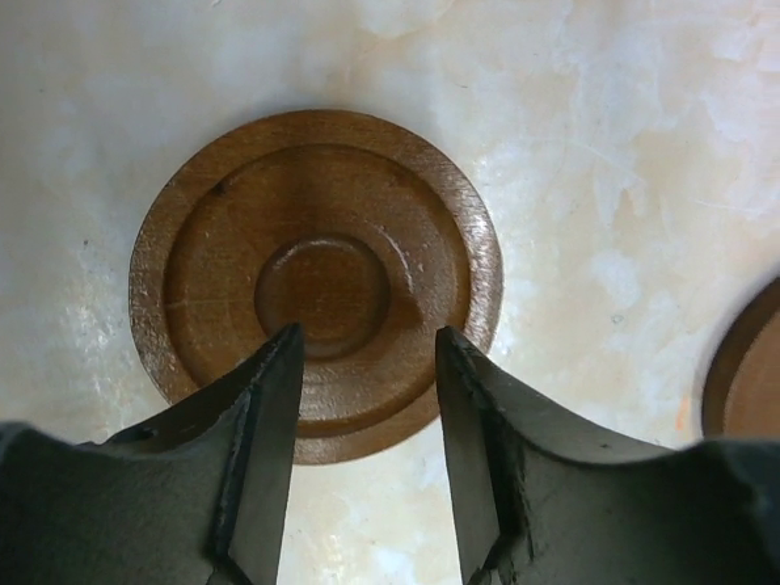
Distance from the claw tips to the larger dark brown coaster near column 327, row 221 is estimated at 3.7 cm.
